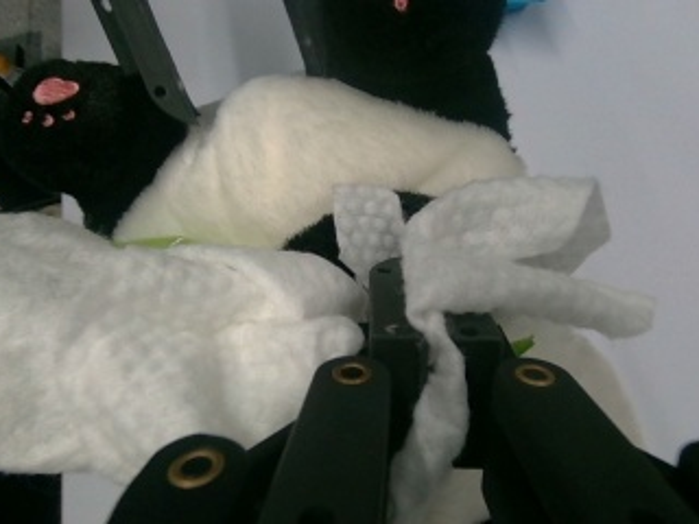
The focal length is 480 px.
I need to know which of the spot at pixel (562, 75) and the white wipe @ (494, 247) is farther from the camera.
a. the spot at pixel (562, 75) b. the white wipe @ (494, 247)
a
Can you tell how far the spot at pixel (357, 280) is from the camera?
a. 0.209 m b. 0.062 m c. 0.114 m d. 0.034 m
c
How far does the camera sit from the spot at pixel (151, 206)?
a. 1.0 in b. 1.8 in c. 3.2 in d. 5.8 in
d
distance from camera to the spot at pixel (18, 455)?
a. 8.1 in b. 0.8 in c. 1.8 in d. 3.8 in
d
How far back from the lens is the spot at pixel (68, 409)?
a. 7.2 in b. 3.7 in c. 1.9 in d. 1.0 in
b
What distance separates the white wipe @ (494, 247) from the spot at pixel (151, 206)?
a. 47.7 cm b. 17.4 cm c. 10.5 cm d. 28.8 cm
c
